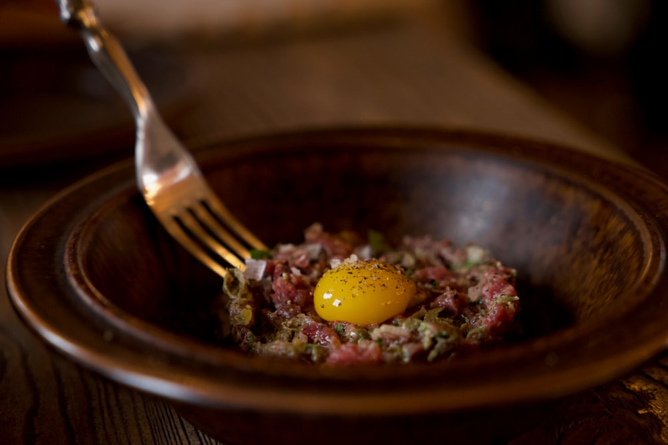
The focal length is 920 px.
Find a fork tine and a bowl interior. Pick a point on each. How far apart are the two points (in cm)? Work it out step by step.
Fork tine: at (192, 245), depth ~ 32.1 cm
Bowl interior: at (395, 201), depth ~ 34.8 cm
Offset in the image plane ~ 7.5 cm
Depth offset = 34.8 - 32.1 = 2.7 cm
Total distance = sqrt(offset in the image plane**2 + depth offset**2) = sqrt(7.5**2 + 2.7**2) = 8.0 cm
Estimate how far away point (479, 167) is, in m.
0.33
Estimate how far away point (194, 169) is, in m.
0.33
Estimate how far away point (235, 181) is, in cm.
34.2
